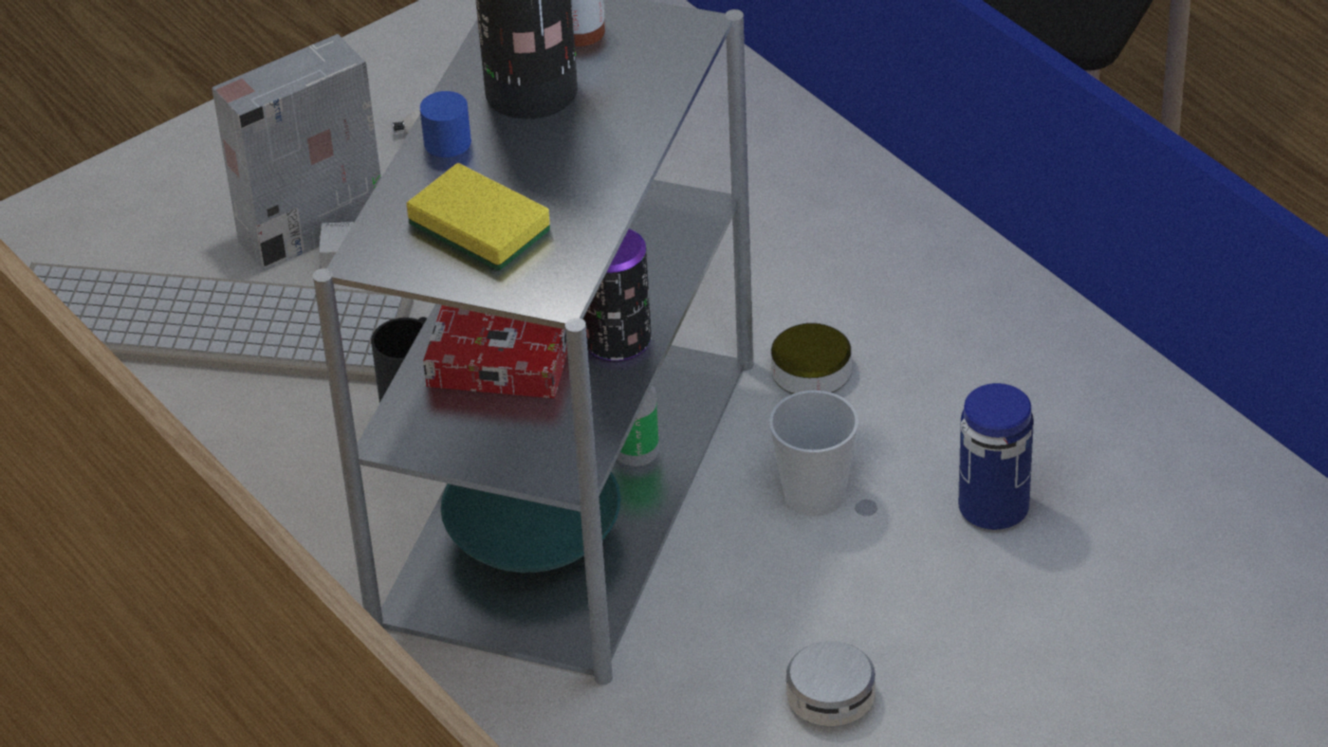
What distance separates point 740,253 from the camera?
3402 mm

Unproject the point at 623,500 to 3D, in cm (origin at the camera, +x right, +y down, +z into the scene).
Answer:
(-4.1, 12.9, 337.1)

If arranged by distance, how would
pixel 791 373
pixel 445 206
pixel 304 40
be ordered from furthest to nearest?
1. pixel 304 40
2. pixel 791 373
3. pixel 445 206

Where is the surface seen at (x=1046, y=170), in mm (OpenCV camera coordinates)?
(407, -216, 3525)

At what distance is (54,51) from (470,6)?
4.503 feet

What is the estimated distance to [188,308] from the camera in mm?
3601

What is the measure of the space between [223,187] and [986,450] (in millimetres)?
1012

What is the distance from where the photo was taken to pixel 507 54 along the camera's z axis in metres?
3.051

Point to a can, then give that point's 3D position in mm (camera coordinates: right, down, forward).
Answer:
[621,304], at (-40, -65, 3135)

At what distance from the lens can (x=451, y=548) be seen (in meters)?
3.332

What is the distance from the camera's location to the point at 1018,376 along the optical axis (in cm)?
349.1

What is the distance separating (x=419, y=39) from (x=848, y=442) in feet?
3.104

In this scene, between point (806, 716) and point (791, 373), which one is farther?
point (791, 373)

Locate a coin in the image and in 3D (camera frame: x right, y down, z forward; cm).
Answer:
(866, 507), at (20.5, 13.6, 335.8)

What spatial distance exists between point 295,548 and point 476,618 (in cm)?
71.4

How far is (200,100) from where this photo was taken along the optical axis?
5.067 meters

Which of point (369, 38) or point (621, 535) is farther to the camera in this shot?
point (369, 38)

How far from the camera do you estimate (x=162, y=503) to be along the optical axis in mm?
2742

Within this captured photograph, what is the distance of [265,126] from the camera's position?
3541mm
